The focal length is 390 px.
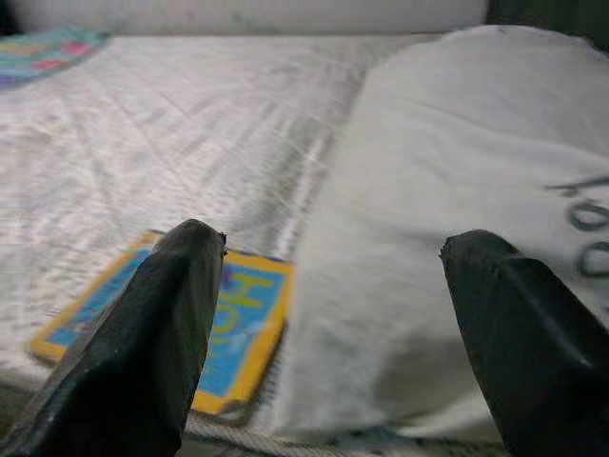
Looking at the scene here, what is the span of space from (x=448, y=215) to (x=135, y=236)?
13.89 inches

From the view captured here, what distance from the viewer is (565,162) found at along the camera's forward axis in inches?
8.17

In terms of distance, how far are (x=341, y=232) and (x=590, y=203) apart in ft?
0.45

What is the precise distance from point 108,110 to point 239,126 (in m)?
0.31

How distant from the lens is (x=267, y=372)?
297 millimetres

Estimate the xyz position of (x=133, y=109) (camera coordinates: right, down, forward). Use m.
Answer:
(-0.357, -0.238, 0.795)

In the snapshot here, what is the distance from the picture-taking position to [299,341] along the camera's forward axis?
25.7cm

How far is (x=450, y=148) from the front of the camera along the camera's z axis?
261mm

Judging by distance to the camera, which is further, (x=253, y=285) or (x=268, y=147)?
(x=268, y=147)

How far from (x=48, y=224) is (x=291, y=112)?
0.45 m

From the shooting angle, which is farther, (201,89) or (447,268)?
(201,89)

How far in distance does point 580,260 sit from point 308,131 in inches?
20.95

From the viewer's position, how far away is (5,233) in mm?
459

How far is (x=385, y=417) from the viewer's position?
23.2 cm

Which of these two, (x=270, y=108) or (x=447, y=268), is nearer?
(x=447, y=268)

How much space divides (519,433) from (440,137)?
0.768 feet

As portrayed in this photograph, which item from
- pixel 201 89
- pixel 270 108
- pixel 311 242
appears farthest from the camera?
pixel 201 89

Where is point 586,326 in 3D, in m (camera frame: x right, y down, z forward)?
(0.044, 0.016, 0.061)

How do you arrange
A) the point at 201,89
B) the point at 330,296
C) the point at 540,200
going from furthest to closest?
the point at 201,89 > the point at 330,296 > the point at 540,200

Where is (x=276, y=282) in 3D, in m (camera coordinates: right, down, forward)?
(-0.029, 0.056, 0.375)

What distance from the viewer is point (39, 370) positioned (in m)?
0.30

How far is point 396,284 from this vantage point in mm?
224

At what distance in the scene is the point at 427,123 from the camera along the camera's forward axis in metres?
0.30
